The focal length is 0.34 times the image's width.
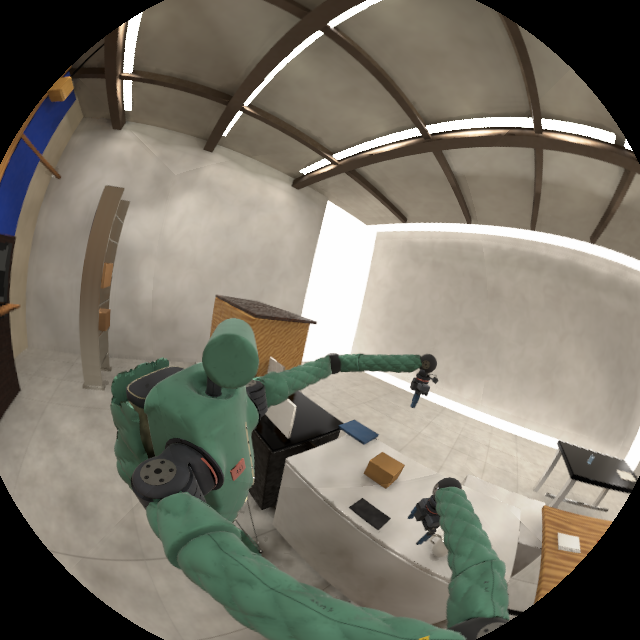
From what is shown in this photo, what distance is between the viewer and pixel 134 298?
263.5 cm

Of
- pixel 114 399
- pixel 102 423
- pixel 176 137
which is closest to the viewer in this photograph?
pixel 114 399

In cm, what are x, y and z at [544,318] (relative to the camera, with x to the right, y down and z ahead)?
(490.7, -3.3, 283.8)

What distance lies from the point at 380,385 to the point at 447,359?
181.8 cm

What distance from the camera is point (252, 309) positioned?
1.78 meters

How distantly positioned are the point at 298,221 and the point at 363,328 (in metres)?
3.75

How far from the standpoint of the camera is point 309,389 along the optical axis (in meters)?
3.82

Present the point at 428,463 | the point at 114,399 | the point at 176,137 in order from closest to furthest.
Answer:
the point at 114,399 < the point at 428,463 < the point at 176,137

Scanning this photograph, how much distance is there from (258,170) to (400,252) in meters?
4.42

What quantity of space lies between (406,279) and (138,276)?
623.9cm

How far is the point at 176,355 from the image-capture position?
3334 mm

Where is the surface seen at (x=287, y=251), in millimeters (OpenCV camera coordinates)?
(-705, -1486, 4458)

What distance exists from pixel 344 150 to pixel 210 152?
247.0cm

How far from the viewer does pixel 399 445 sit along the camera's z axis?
7.960ft

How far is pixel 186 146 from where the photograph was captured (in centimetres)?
243.0

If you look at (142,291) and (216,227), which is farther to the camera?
(216,227)

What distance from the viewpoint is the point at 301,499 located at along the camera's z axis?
852 millimetres

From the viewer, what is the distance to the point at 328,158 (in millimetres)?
2912

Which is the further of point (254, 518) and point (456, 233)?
point (456, 233)

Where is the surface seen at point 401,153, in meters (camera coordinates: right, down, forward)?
(1.164, -2.379, 2.261)

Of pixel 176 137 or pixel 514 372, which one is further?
pixel 514 372

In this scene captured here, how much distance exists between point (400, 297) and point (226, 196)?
4.99 meters

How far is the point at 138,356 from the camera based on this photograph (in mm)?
2822
